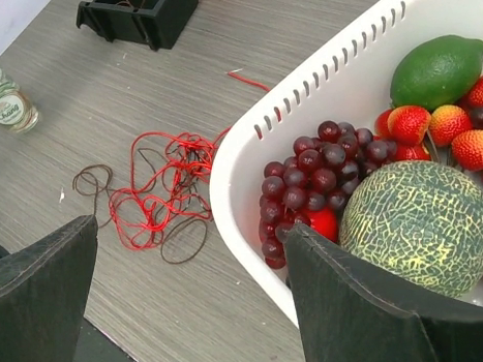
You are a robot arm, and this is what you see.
Does the netted melon at (419, 220) appear on the right-hand side relative to the gripper? (yes/no) Yes
Does the white basket at (341, 84) appear on the right-hand side relative to the gripper? (yes/no) Yes
Given the gripper's current pointing direction, how far ahead of the fingertips is the white basket at (341, 84)? Ignoring sideways offset, the white basket at (341, 84) is ahead of the fingertips along the gripper's pointing direction by 9 in.
fingertips to the netted melon at (419, 220), forward component along the tool axis only? Ignoring sideways offset, the netted melon at (419, 220) is ahead of the fingertips along the gripper's pointing direction by 3 in.
